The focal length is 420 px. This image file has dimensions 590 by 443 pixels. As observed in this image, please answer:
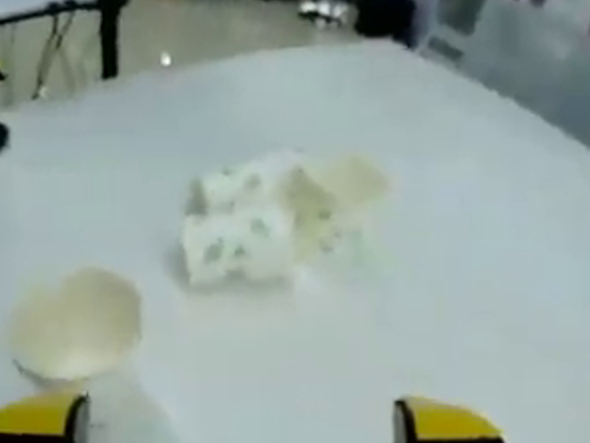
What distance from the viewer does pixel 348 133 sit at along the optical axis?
0.597m

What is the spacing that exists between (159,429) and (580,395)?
36.1cm

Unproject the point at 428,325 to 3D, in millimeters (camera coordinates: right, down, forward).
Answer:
(116, 89, 346)

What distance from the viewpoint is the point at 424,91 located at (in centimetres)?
83.6

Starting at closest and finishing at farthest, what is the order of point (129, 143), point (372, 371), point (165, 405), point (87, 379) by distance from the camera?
1. point (87, 379)
2. point (165, 405)
3. point (372, 371)
4. point (129, 143)

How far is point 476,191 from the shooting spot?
1.789 ft

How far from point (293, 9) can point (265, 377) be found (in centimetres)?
540.2

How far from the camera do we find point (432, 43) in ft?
6.888

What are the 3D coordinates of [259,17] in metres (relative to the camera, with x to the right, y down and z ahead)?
(-0.336, -2.270, 4.330)

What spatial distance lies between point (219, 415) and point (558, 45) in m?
1.127

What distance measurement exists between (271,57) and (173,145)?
1.380 feet

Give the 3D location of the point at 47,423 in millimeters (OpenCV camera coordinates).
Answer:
(-56, 48, 78)

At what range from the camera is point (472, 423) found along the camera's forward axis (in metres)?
0.094

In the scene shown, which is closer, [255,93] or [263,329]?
[263,329]

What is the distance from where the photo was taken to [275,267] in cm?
32.5

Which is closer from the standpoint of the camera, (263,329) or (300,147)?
(263,329)

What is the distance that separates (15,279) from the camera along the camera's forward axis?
29.0 centimetres

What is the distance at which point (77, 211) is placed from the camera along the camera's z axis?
0.367m

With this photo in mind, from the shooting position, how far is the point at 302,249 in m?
0.380

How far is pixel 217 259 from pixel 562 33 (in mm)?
1074

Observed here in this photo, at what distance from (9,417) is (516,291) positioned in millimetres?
443

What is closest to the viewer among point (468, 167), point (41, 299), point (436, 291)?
point (41, 299)

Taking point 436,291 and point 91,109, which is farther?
point 91,109
